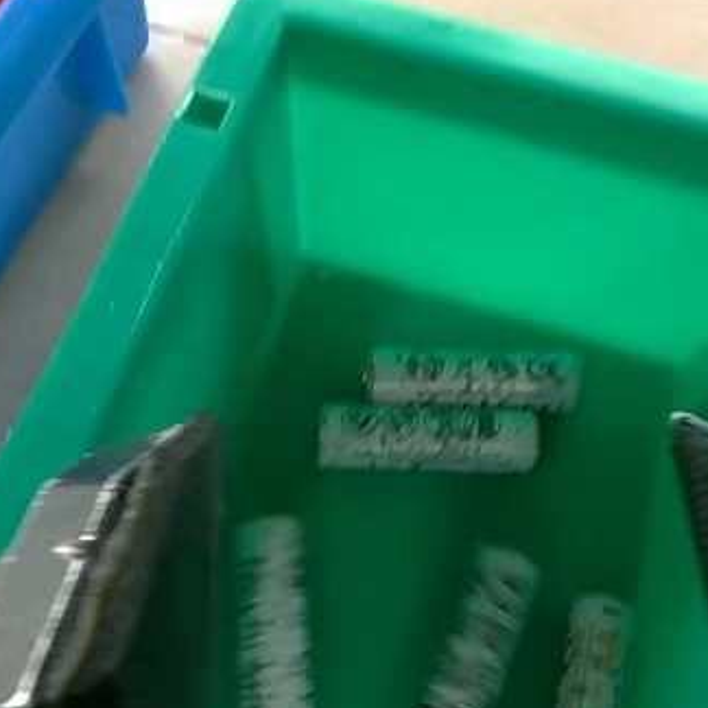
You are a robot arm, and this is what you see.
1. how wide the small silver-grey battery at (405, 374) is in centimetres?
1.2 cm or so.
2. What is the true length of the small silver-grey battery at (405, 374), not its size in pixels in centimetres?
4.9 cm.
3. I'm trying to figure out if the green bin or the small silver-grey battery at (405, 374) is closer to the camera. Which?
The green bin, by the look of it.
